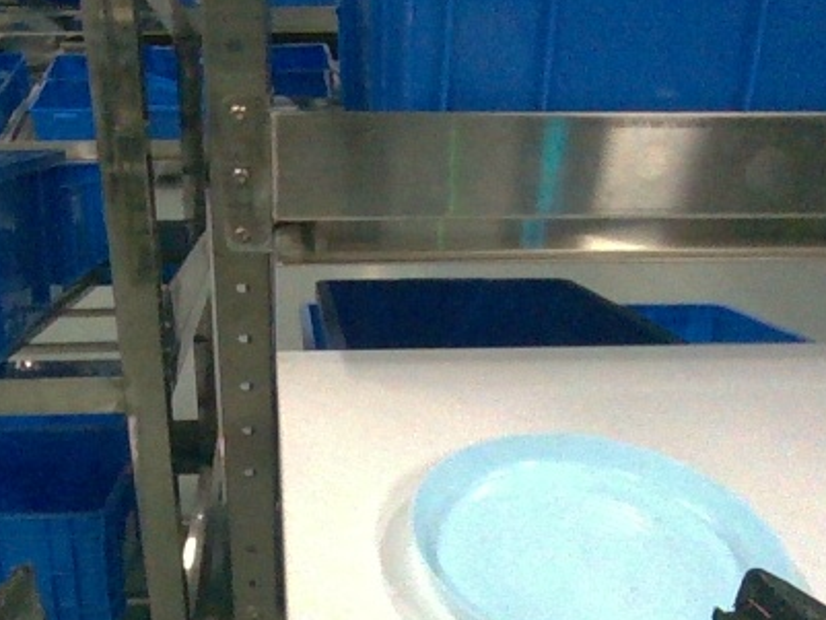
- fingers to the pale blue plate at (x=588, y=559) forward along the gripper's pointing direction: 0.25 metres
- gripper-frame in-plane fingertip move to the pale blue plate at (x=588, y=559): 0.14 metres right; 0.20 metres down
